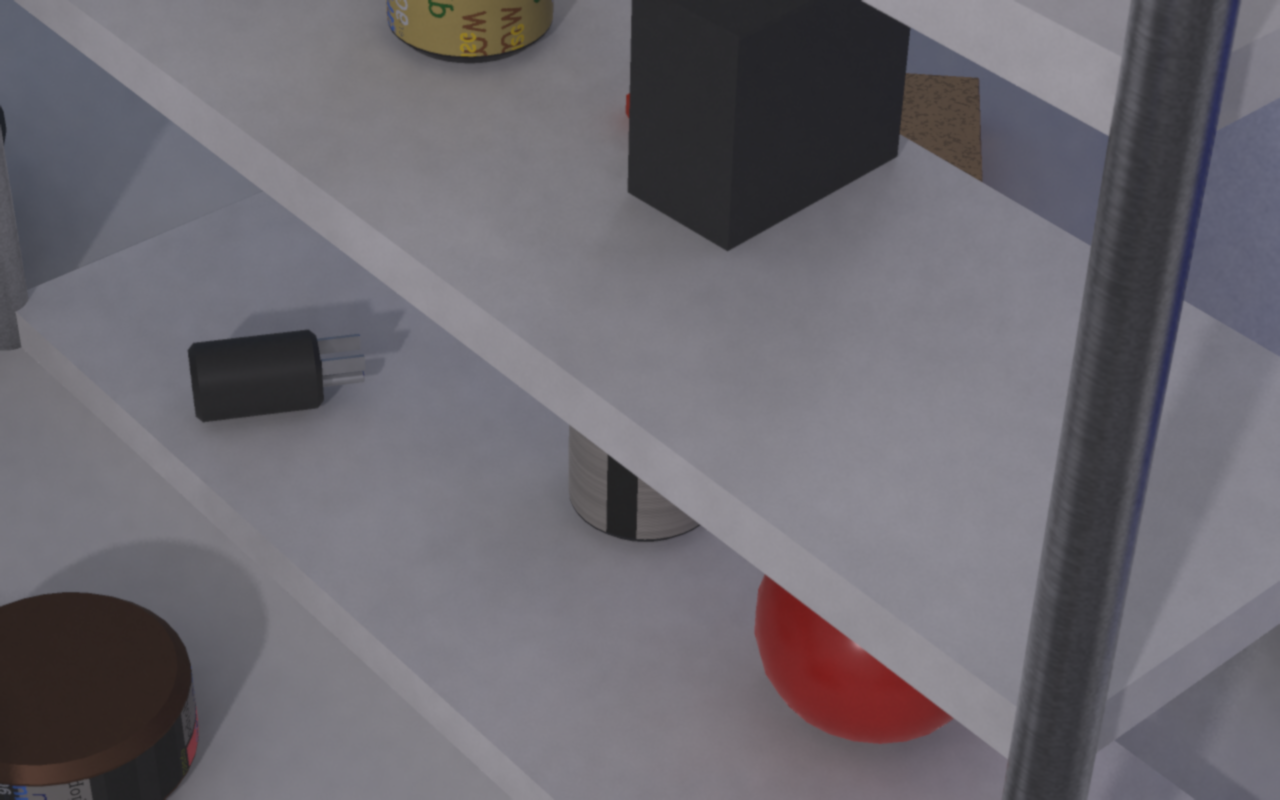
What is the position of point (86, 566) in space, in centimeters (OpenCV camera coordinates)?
(-19.4, 5.8, 87.6)

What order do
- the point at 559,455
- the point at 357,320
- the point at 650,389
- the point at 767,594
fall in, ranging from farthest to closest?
the point at 357,320 > the point at 559,455 > the point at 767,594 > the point at 650,389

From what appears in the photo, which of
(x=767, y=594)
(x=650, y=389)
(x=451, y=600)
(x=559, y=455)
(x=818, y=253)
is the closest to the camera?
(x=650, y=389)

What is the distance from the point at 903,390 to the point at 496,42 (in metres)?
0.20

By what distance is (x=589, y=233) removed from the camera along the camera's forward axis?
714 millimetres

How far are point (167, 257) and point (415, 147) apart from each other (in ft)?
0.90

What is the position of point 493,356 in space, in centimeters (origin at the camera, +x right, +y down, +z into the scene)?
(-4.0, -1.2, 69.0)

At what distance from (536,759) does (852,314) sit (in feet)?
0.63

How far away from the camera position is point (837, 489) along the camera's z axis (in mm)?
627

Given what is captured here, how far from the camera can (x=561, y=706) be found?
803mm

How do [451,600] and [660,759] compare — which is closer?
[660,759]

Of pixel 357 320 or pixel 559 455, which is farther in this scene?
pixel 357 320

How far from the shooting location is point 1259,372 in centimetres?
66.9

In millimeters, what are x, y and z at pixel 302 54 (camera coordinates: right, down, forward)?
(-106, -109, 788)

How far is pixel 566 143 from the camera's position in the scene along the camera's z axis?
2.462ft

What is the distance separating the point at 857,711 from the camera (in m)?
0.76

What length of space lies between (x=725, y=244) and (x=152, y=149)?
1.484ft

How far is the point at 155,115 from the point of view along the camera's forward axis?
1.11m

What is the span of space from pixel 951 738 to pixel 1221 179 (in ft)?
1.27

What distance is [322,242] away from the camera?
3.293 feet

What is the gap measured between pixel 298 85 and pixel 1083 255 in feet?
0.81

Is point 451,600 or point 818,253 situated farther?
point 451,600

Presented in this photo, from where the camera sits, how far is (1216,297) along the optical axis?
3.335 ft
